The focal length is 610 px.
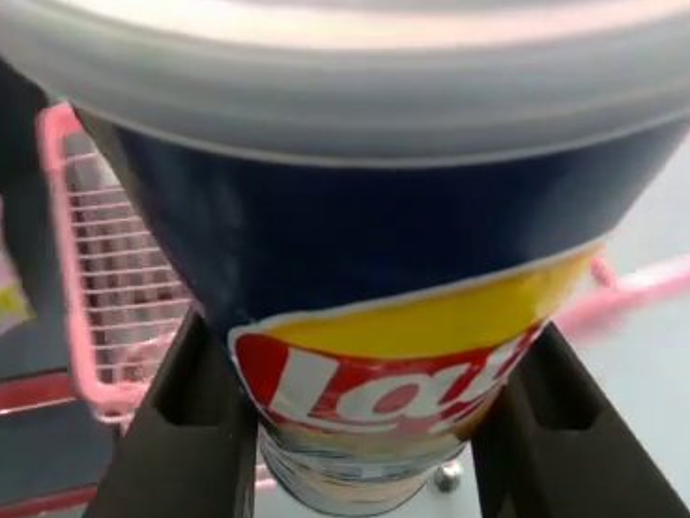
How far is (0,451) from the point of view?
0.969 m

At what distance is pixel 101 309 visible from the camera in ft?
1.784

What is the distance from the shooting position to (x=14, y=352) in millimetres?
667

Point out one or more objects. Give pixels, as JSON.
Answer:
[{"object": "blue can", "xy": [401, 227]}]

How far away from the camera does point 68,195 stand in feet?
1.825

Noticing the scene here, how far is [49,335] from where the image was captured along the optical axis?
2.244 feet

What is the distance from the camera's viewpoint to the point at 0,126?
2.306 feet

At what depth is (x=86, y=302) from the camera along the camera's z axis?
1.666ft

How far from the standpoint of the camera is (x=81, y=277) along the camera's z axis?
517 millimetres
